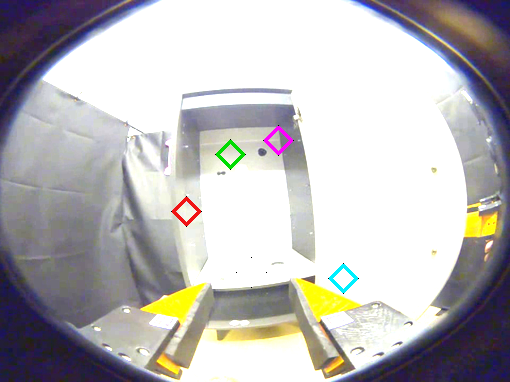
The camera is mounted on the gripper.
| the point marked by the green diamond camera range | 70.9 cm |
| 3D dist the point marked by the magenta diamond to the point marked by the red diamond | 53.0 cm |
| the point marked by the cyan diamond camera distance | 29.2 cm |
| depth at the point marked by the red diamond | 43.8 cm |
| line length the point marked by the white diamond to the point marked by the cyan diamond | 27.0 cm |
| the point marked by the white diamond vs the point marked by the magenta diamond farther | the point marked by the magenta diamond |
